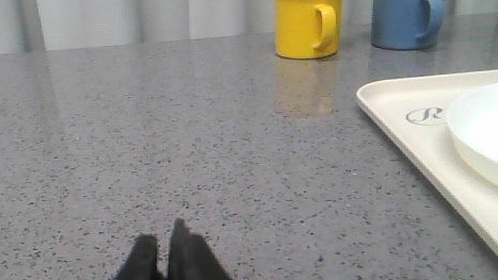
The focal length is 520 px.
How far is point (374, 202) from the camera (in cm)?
28.5
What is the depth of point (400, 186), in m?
0.300
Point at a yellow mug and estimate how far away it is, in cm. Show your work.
Pixel: (307, 6)
Edges: (275, 20), (340, 20)
Size in the image = 340 - 275 = 65 px
Actual size ~ 6.8 cm
Distance from the camera = focal length * actual size / size in the image = 520 * 6.8 / 65 = 54.4 cm
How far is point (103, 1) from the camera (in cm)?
68.6
